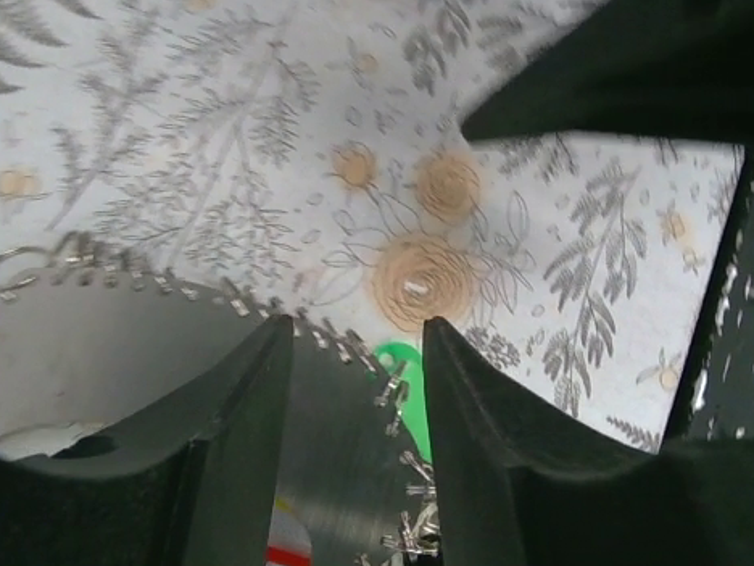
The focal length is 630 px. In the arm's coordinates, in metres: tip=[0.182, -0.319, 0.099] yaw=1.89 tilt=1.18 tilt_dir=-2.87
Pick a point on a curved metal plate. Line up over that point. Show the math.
Curved metal plate: pixel (70, 353)
Going straight down, the gripper lands at: (331, 369)
Offset right in the image ≈ -0.093 m
Offset up in the image ≈ 0.005 m
Image right, in the arm's axes = (cos(yaw), sin(yaw)) = (cos(1.89), sin(1.89)) = (-0.314, 0.949)
Image up, in the arm's axes = (-sin(yaw), cos(yaw)) = (-0.949, -0.314)
Move = offset right × image right + offset up × image up = -0.093 × (-0.314, 0.949) + 0.005 × (-0.949, -0.314) = (0.024, -0.090) m
Goal = tip + move = (0.182, -0.319) + (0.024, -0.090) = (0.206, -0.409) m
Length of the move = √(0.024² + (-0.090)²) = 0.093 m
Lined up already (within 0.02 m)? 0.093 ≥ 0.02, so no
